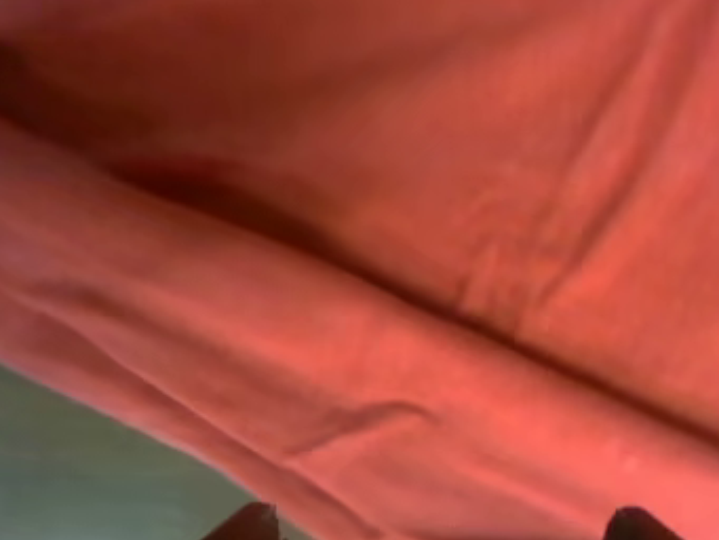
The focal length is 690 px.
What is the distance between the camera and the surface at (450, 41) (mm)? 204
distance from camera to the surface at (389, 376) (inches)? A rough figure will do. 8
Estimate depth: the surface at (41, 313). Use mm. 238
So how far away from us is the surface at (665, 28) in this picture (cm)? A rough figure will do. 19
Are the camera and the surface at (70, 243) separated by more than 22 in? No
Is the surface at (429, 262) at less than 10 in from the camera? Yes
